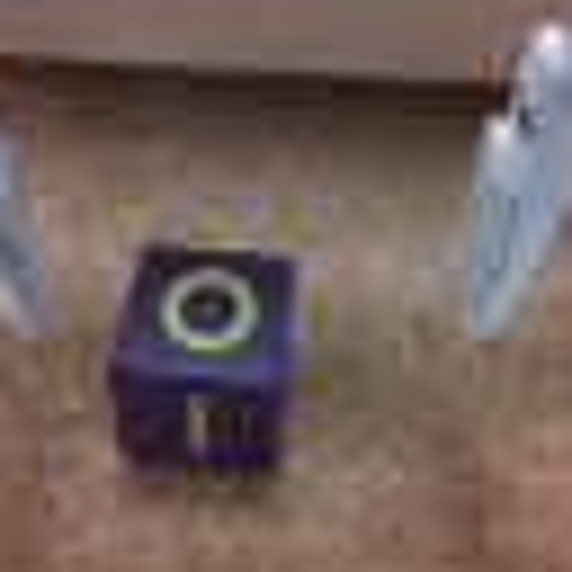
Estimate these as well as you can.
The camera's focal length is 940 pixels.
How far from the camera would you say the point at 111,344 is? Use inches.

9.1 in

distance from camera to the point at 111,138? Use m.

0.286 m

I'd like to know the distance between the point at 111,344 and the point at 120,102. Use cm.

9.9 cm

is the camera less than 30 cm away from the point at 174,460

yep

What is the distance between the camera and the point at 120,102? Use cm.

29.8 cm

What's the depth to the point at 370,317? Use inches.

9.5 in

